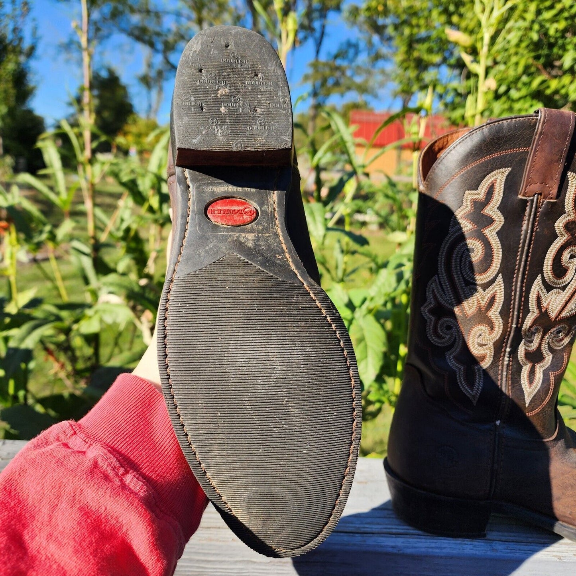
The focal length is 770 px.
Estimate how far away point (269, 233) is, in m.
0.437
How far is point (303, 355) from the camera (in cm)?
41.4
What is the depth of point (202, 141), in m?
0.429
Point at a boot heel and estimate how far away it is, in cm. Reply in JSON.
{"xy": [231, 102], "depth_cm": 44.6}
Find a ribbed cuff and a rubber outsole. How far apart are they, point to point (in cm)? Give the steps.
Ribbed cuff: at (147, 446), depth ≈ 42.1 cm
Rubber outsole: at (250, 313), depth ≈ 41.4 cm
Gap across the image ≈ 9.2 cm
Depth gap = 42.1 - 41.4 = 0.7 cm
Straight-line distance = √(gap across the image² + depth gap²) = √(9.2² + 0.7²) = 9.2 cm
